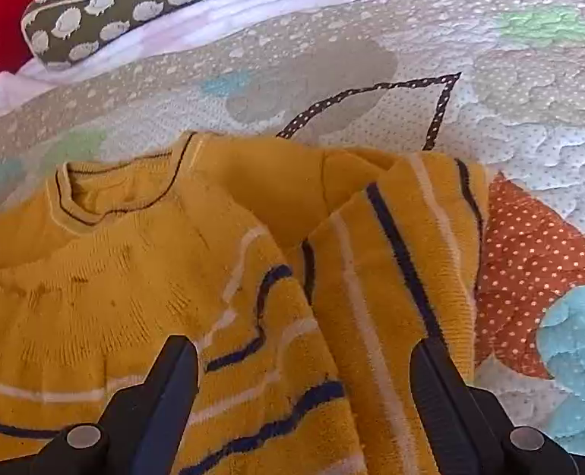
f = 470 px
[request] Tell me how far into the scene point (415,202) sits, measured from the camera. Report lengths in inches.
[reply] 7.0
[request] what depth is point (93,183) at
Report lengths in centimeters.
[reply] 33.4
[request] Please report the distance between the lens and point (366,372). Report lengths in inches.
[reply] 5.8
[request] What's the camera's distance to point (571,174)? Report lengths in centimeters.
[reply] 20.2
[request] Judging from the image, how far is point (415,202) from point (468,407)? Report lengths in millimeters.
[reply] 108
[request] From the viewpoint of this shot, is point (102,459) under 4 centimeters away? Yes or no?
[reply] No.
